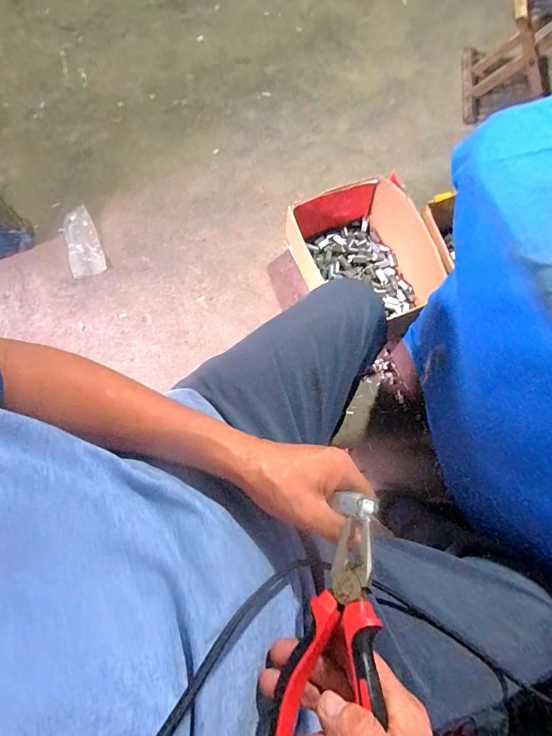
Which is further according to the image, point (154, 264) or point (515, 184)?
point (154, 264)

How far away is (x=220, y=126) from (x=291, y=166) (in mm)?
296

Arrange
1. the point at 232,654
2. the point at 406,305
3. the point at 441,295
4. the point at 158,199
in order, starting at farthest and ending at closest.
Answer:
the point at 158,199 > the point at 406,305 > the point at 441,295 > the point at 232,654

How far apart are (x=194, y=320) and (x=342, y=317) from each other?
655 mm

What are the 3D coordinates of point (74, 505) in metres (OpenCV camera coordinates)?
(-0.128, 0.088, 0.250)

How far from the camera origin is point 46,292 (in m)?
1.11

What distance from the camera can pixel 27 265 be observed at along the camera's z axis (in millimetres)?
1144

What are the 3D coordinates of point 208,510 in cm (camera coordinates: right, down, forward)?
(-5.1, 10.9, 29.8)

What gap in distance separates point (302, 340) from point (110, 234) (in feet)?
3.03

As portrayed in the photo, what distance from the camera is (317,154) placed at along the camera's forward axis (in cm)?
131.5

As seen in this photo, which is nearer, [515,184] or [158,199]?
[515,184]

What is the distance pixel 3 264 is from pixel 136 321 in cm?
45.0

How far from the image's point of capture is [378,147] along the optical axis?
4.237 feet

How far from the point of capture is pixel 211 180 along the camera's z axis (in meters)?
1.25

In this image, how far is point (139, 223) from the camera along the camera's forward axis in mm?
1198

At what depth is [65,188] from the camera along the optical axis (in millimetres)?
1261

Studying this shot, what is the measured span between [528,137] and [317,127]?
106.6cm

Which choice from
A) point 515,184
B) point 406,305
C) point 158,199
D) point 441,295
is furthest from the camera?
point 158,199

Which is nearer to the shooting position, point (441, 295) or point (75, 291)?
point (441, 295)

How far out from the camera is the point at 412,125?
4.044 ft

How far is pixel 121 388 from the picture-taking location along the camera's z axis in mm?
327

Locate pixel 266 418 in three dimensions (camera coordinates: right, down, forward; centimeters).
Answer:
(-1.2, 6.2, 47.7)

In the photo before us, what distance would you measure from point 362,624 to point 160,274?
1.07 m
